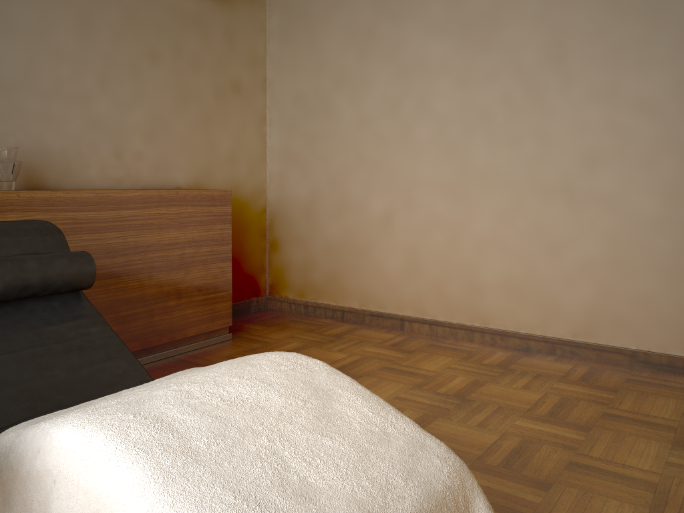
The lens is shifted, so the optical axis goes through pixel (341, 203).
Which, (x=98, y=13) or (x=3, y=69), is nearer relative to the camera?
(x=3, y=69)

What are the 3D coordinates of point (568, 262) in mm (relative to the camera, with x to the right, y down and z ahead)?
(1213, 318, 3156)

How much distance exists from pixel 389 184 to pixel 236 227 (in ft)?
3.74

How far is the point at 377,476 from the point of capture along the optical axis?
107cm

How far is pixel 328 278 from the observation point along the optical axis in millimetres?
4083

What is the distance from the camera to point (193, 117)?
3809 millimetres

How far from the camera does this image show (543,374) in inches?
114

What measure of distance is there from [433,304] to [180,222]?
5.21 ft

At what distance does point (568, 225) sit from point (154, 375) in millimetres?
2253

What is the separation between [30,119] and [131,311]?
43.0 inches

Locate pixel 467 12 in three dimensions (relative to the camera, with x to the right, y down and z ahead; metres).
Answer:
(0.73, -1.12, 3.45)

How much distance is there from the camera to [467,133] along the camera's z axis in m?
3.47

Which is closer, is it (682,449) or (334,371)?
(334,371)

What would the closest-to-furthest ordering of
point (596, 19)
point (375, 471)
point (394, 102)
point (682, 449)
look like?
point (375, 471) < point (682, 449) < point (596, 19) < point (394, 102)

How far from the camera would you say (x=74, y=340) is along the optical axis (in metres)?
1.79

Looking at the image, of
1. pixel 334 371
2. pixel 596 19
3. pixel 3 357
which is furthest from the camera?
pixel 596 19

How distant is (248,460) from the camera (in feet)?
3.29

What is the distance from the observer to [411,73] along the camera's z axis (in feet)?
12.0

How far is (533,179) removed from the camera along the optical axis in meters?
3.25

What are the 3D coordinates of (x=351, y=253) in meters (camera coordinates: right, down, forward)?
(0.06, 0.34, 3.97)

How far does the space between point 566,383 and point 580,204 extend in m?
0.93

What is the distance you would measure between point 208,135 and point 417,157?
1.39 metres

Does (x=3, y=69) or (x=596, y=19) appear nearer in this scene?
(x=3, y=69)
